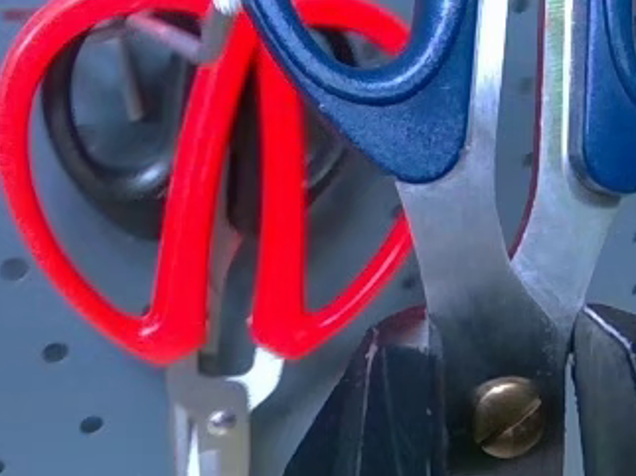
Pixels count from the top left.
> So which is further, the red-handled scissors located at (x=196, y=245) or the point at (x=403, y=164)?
the red-handled scissors located at (x=196, y=245)
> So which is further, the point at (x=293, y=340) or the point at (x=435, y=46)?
the point at (x=293, y=340)
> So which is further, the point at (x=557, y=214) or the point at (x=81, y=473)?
the point at (x=81, y=473)
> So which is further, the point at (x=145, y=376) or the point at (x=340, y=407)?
the point at (x=145, y=376)
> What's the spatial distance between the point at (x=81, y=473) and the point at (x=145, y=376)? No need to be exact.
3 cm
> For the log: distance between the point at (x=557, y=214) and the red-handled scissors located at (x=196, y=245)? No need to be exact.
9 cm
